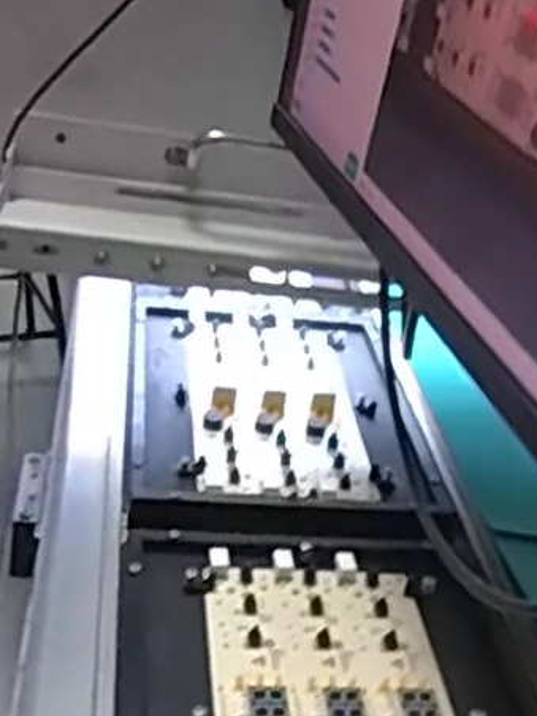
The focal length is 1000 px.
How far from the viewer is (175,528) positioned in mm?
650

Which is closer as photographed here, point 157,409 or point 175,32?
point 175,32

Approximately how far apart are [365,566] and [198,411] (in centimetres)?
21.6

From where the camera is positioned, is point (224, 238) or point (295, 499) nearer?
point (295, 499)

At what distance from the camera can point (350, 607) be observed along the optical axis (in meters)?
0.611

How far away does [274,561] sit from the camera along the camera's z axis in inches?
24.98

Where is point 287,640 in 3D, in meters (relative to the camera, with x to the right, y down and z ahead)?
(0.011, 0.167, 0.583)

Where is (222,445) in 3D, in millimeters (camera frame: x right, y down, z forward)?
(-35, 67, 757)

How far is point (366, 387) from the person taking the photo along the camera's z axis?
89.0 centimetres

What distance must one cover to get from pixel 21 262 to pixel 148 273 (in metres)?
0.090

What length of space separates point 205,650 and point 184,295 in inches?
18.10

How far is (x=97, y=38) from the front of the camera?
0.697 meters

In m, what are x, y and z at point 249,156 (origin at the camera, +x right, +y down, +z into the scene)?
(-0.014, -0.153, 0.768)

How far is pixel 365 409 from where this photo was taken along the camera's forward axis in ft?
2.712

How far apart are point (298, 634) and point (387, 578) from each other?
0.079 meters

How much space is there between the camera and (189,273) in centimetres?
73.8

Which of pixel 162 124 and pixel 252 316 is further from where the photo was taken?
pixel 252 316

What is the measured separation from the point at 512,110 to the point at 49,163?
42.9 cm

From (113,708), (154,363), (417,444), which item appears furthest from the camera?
(154,363)

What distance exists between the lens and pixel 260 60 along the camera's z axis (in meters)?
0.747

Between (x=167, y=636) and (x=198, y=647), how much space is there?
0.020 meters

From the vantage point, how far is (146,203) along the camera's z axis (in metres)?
0.764

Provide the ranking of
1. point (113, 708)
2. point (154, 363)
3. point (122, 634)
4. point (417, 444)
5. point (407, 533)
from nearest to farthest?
point (113, 708)
point (122, 634)
point (407, 533)
point (417, 444)
point (154, 363)
